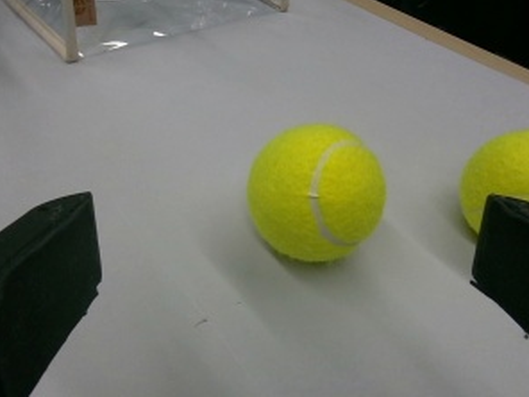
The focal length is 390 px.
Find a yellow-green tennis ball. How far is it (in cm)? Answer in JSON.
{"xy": [315, 177], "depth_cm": 16.3}
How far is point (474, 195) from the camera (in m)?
0.205
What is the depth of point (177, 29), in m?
0.381
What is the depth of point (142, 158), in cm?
24.7
